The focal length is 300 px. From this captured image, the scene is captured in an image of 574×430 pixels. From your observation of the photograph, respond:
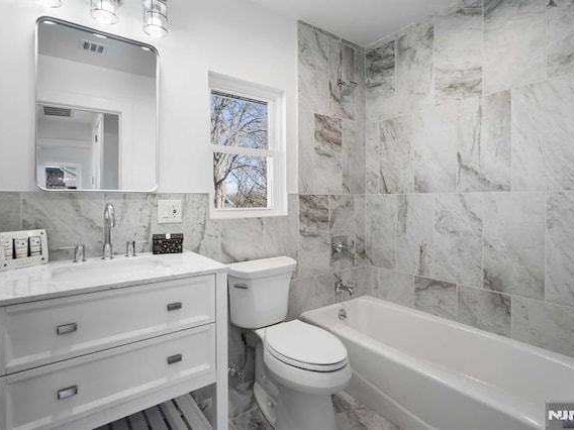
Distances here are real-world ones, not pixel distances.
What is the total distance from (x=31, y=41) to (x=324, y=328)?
213 centimetres

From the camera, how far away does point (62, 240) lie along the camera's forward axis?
4.55 feet

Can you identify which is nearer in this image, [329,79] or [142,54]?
[142,54]

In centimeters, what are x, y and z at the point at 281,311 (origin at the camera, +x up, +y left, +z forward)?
(-60, 4, 186)

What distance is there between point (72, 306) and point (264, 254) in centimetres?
119

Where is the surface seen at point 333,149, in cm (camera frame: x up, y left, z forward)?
(52, -37, 241)

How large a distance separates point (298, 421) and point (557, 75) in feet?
7.37

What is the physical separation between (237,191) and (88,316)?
1419 mm

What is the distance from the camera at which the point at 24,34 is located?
1312 mm

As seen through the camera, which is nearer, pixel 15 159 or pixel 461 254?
pixel 15 159

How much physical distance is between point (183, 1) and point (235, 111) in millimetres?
718

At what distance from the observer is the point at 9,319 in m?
0.89

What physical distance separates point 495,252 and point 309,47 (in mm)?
1908

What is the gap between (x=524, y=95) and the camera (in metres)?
1.73

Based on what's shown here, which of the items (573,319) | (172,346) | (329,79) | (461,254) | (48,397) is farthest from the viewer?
(329,79)

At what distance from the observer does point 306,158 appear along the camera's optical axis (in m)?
2.26

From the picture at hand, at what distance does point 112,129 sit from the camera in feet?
4.99

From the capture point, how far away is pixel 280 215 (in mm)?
2140

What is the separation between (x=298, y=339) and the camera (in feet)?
5.14

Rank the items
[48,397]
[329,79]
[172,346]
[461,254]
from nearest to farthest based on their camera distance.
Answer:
[48,397] → [172,346] → [461,254] → [329,79]

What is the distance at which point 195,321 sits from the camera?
1.23 m

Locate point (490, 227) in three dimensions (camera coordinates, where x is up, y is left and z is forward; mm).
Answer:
(-78, -1265, 1878)

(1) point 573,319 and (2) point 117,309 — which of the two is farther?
(1) point 573,319
